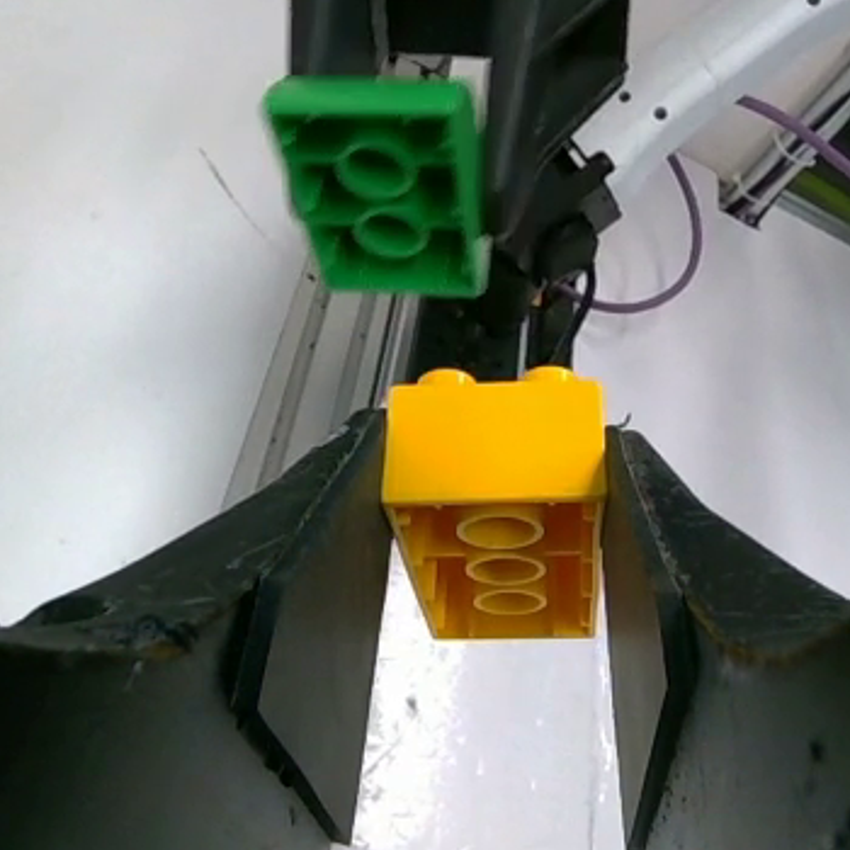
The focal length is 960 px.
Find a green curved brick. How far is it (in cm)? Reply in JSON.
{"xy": [380, 151], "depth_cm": 16.7}
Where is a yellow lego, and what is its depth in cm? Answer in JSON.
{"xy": [494, 467], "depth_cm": 13.4}
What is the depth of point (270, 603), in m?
0.082
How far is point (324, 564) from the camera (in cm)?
9.9
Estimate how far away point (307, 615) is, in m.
0.093
